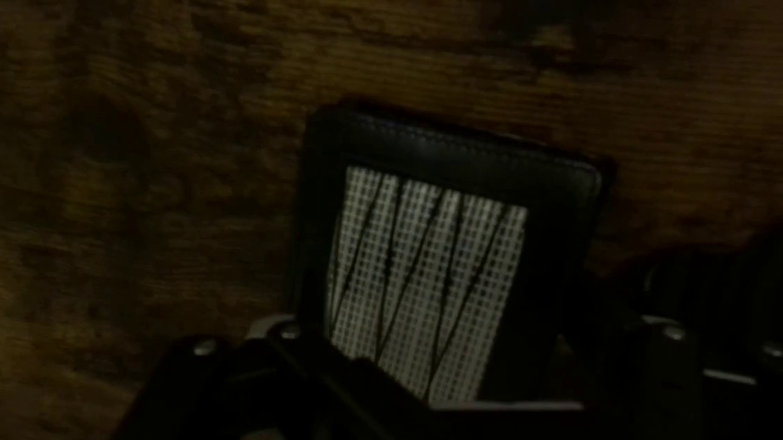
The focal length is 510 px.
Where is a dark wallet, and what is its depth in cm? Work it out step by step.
Pixel: (444, 217)
Edges: (295, 230), (563, 292)
Size in pixels = sqrt((563 - 295)^2 + (292 - 230)^2) = 275 px
Physical size ≈ 8.8 cm
Distance from the camera = focal length * physical size / size in pixels = 510 * 8.8 / 275 = 16.3 cm
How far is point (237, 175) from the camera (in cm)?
19.1
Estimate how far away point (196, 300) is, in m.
0.219
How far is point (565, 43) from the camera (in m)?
0.151
